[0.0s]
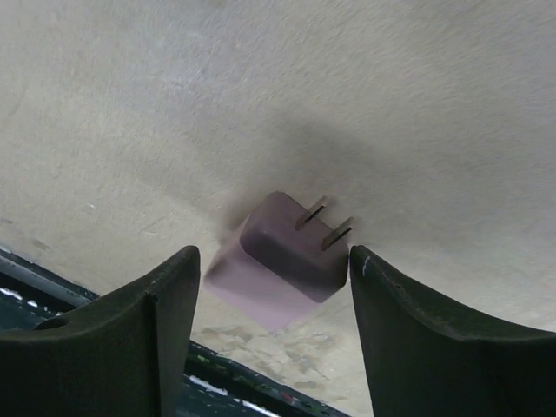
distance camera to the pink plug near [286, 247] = 14cm.
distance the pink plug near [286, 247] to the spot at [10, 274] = 18cm.
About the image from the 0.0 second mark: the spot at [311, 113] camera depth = 13cm.
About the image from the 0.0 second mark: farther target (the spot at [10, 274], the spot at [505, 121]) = The spot at [10, 274].
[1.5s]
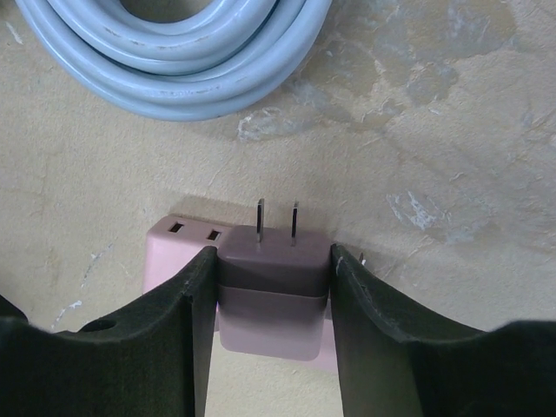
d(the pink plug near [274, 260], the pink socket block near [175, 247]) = 5cm.
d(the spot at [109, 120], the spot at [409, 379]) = 17cm.
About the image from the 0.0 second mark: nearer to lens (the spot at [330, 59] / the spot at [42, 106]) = The spot at [330, 59].
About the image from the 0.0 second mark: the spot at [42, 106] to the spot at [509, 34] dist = 17cm.
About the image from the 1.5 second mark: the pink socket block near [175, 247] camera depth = 16cm.
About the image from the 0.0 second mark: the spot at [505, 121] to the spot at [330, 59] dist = 6cm.
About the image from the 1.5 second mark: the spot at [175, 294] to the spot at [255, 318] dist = 5cm.
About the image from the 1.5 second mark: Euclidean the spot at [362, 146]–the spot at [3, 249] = 20cm.
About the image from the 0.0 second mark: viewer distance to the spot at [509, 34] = 11cm.
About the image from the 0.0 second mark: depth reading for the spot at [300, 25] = 12cm.
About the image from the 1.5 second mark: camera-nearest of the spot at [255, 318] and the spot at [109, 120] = The spot at [255, 318].
